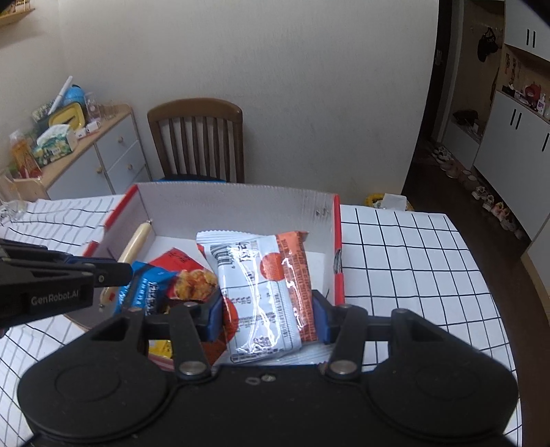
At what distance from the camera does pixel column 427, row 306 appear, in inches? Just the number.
11.7
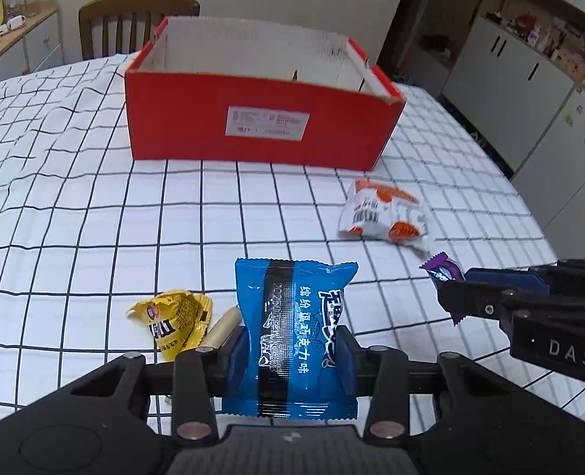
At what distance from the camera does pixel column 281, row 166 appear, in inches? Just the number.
14.3
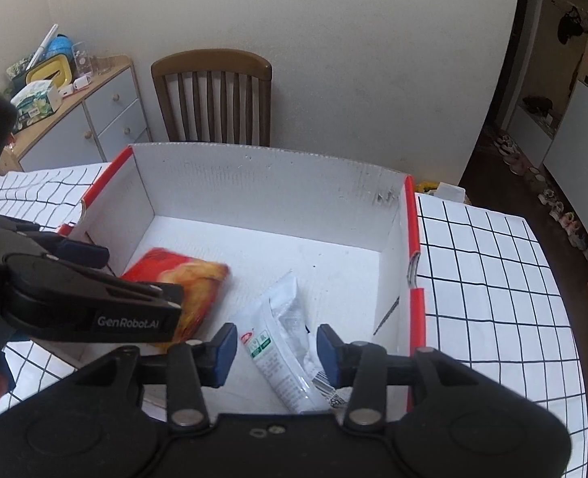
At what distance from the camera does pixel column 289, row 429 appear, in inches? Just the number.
2.0
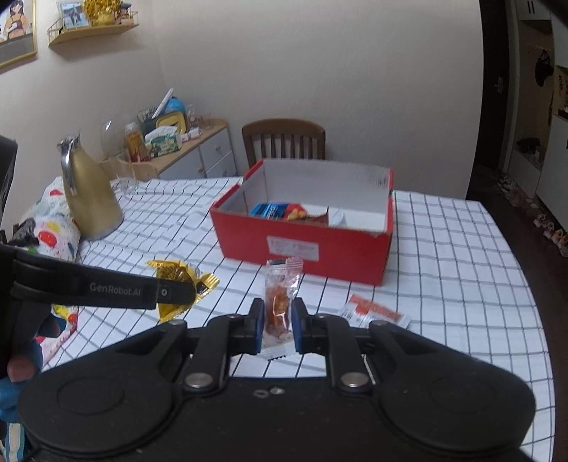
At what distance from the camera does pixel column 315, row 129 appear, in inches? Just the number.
42.5
